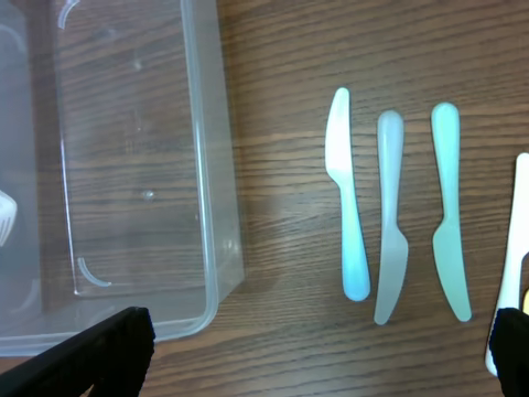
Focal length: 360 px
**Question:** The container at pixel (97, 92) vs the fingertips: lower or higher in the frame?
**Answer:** Higher.

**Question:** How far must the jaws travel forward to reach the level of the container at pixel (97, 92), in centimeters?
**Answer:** 26.7

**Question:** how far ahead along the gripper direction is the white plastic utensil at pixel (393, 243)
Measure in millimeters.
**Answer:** 181

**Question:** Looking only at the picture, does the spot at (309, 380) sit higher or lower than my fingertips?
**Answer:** Lower.

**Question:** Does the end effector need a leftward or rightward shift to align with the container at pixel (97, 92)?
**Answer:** left

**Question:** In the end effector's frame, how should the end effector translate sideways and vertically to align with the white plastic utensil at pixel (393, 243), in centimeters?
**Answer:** right by 6.2, down by 8.6

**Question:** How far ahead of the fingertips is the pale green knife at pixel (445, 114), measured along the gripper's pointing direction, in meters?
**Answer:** 0.223

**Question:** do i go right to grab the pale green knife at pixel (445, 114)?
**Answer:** Yes.

